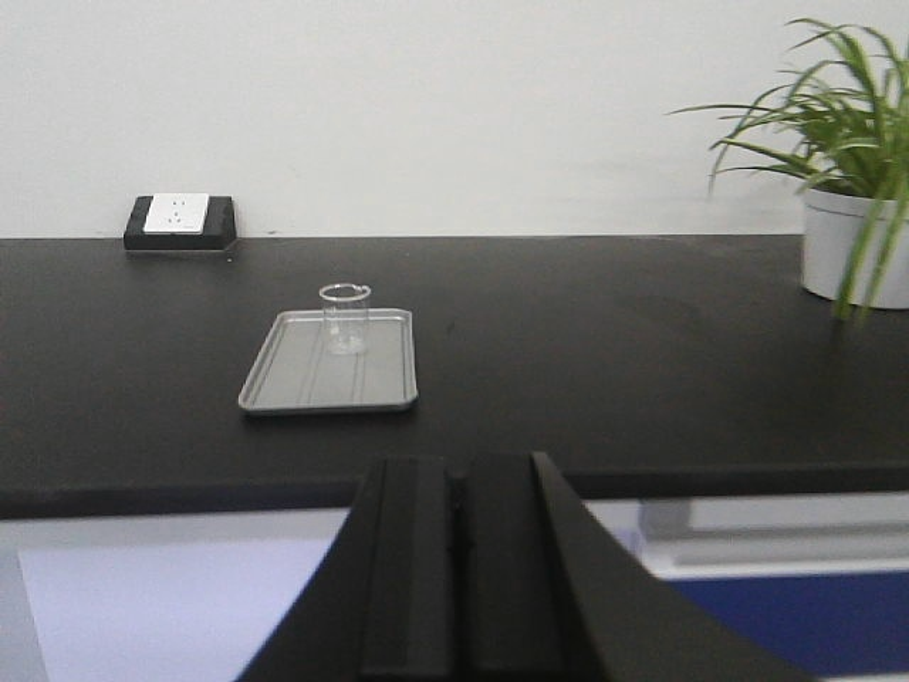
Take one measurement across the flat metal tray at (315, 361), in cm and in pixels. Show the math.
Physical span ≈ 14.7 cm
Endpoints: (253, 363), (414, 358)
Span in the image = √((414 − 253)² + (363 − 358)²) = 161 px
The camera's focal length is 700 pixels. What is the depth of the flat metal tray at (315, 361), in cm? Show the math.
Distance = focal length × physical span / span in the image = 700 × 14.7 / 161 = 63.9 cm
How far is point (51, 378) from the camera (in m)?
0.64
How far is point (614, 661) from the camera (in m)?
0.07
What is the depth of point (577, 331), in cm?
76.5
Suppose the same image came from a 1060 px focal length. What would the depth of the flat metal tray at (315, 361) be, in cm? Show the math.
Distance = focal length × physical span / span in the image = 1060 × 14.7 / 161 = 96.8 cm
